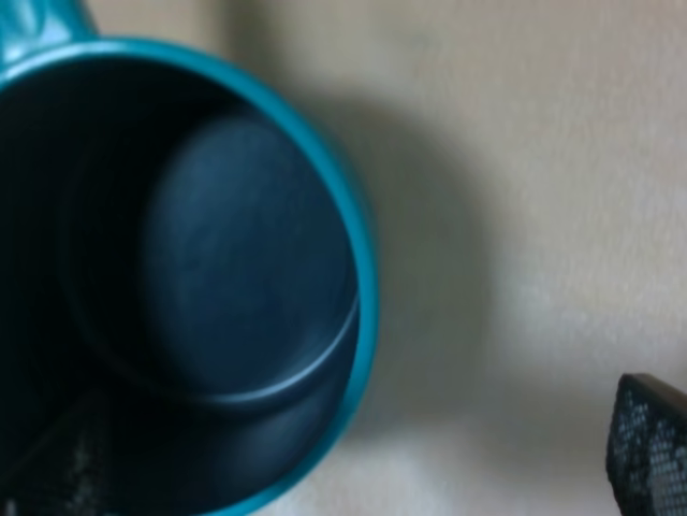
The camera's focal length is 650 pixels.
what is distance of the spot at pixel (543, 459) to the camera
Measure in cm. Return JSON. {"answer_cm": 20.9}
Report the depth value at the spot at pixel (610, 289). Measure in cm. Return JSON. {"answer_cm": 19.6}
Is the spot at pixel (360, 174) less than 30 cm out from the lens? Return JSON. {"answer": true}
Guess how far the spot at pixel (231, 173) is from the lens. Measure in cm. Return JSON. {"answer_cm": 20.1}
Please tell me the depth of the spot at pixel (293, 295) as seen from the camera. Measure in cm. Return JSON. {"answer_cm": 20.6}
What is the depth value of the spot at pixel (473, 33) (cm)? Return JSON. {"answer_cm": 18.7}
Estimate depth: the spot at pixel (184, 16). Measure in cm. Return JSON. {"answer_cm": 19.4}
